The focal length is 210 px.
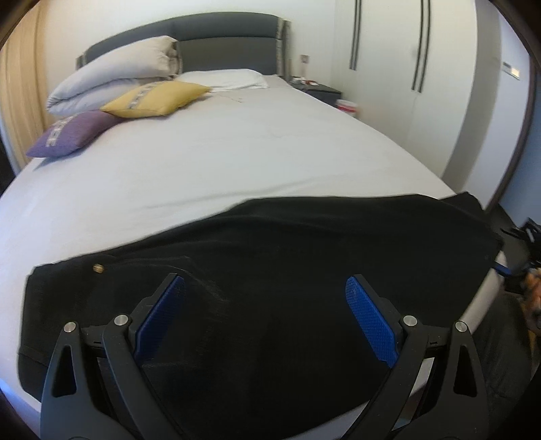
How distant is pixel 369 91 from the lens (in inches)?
49.98

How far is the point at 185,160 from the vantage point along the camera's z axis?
43.3 cm

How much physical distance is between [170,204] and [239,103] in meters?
0.67

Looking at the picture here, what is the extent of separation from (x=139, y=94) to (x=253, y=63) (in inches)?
43.13

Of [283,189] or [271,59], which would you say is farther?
[271,59]

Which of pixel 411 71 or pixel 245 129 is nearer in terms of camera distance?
pixel 245 129

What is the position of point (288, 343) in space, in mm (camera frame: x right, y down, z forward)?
(21, 103, 154)

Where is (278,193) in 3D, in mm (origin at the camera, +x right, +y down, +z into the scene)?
(24, -48, 352)

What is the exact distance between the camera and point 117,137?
0.56 meters

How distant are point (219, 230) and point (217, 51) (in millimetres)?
1665

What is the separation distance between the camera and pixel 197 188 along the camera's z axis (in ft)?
1.18

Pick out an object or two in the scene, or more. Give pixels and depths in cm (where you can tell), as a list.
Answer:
- yellow cushion (156, 98): 63.4 cm
- white bed (220, 162): 42.5 cm
- purple cushion (74, 134)
- brass rivet (98, 268)
- grey headboard (230, 51): 122.0 cm

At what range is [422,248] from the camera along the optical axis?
0.748ft

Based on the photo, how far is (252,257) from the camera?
0.731 feet

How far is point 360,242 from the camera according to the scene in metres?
0.24

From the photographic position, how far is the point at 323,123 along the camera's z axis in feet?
2.08

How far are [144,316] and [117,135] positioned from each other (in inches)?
30.66

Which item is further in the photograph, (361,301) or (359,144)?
(359,144)
